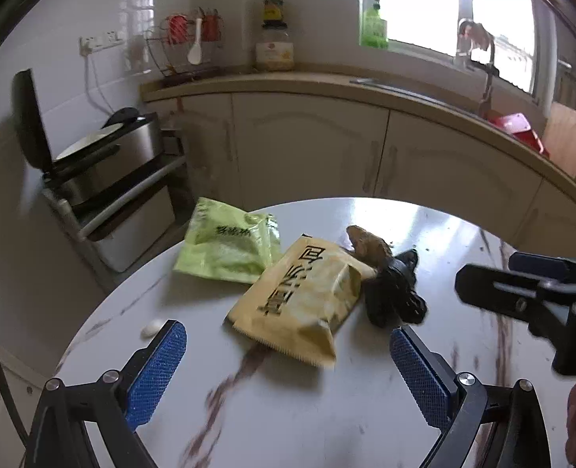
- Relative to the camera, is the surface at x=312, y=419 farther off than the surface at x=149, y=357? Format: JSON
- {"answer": true}
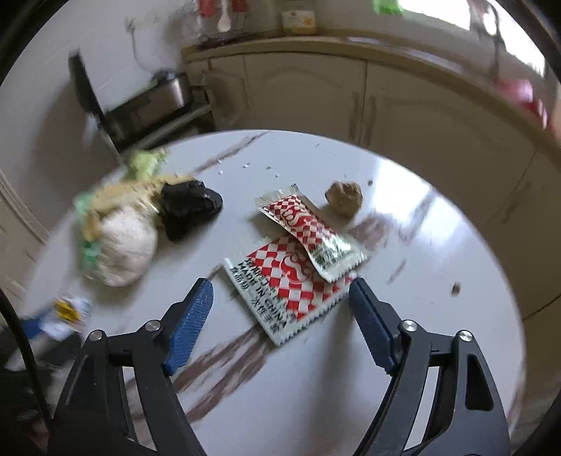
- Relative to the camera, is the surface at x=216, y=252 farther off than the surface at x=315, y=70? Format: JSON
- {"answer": false}
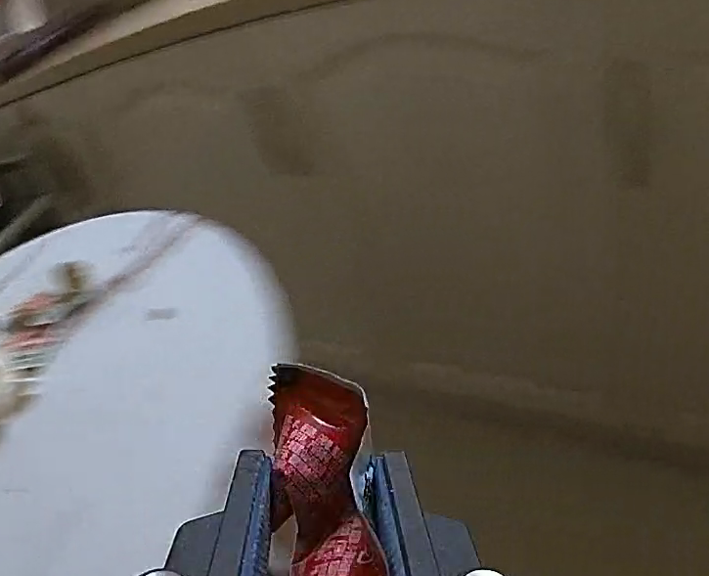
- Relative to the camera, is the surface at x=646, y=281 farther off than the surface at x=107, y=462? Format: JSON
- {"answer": true}
